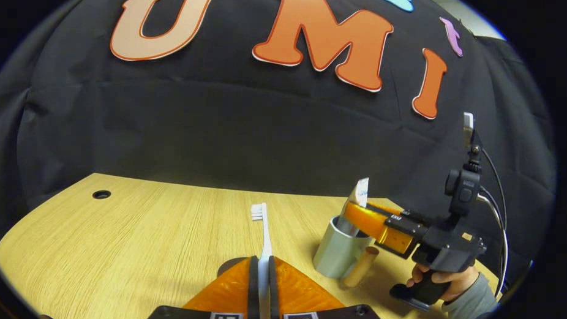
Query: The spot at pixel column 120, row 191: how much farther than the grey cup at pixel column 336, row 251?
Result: about 4.5 in
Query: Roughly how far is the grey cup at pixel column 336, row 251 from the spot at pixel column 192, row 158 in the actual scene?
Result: about 17.3 in
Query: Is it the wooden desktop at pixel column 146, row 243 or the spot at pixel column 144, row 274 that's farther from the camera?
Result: the wooden desktop at pixel column 146, row 243
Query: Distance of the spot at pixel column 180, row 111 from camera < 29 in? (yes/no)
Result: yes
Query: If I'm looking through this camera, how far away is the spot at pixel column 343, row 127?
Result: about 21.2 in
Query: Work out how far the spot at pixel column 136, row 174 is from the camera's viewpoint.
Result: about 18.4 in
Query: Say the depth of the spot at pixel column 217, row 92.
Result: about 17.2 in
